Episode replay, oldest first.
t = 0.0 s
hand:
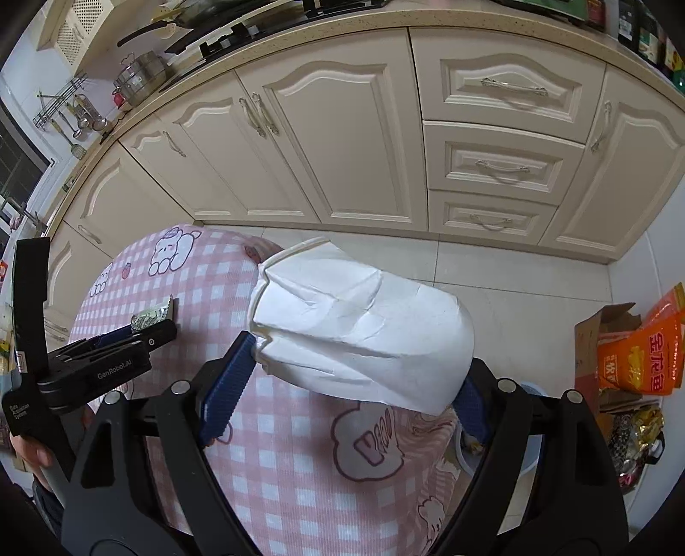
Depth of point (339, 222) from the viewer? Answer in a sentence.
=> I'd say 0.99 m.
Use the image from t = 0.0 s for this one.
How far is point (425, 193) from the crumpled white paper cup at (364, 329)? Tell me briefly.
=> Looks like 0.71 m.
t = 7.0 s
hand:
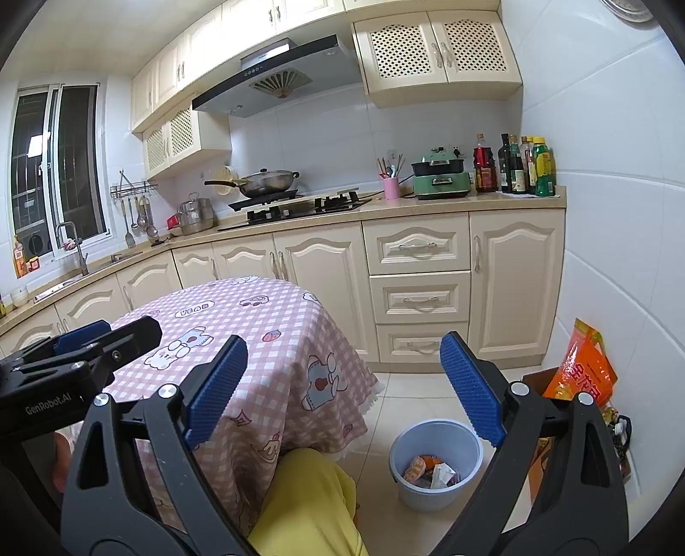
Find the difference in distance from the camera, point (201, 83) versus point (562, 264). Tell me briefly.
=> by 0.42 m
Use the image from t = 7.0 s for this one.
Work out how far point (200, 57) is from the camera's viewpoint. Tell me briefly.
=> Maybe 1.08 m.
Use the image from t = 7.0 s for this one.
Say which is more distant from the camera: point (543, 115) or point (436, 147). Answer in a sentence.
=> Point (436, 147) lies farther out.
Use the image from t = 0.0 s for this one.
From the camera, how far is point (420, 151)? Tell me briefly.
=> Maybe 0.59 m.
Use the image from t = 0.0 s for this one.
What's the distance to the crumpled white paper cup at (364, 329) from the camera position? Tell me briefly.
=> 0.09 m from the camera.
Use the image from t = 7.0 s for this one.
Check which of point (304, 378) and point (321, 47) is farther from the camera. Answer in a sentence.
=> Point (321, 47) is further away.
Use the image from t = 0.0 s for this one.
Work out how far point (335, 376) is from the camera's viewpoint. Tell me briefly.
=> 0.09 m from the camera.
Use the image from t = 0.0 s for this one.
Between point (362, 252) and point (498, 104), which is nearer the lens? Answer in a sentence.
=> The closer one is point (498, 104).
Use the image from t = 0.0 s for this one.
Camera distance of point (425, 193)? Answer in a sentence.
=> That's 0.72 m.
